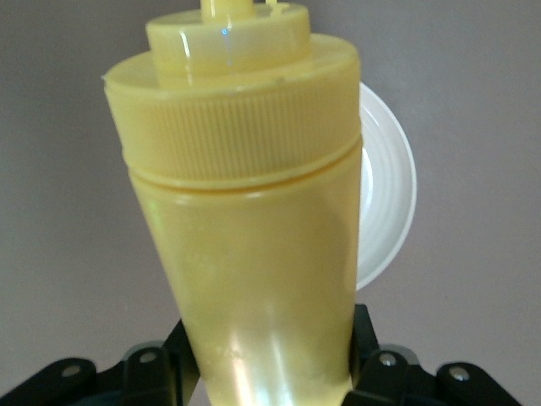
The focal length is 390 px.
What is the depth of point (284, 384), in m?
0.111
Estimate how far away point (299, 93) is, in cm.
6.9
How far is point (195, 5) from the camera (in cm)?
29.2
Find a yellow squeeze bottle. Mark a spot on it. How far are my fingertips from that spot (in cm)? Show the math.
Where the fingertips would meet: pixel (280, 323), depth ≈ 16.4 cm
Yellow squeeze bottle: pixel (236, 115), depth ≈ 6.7 cm
Ahead = object depth - fingertip depth = 6.7 - 16.4 = -9.7 cm
Right of the fingertips ≈ -0.1 cm
Down from the fingertips ≈ -7.1 cm
Distance = √(ahead² + right² + down²) = √((-9.7)² + (-0.1)² + (-7.1)²) = 12.0 cm
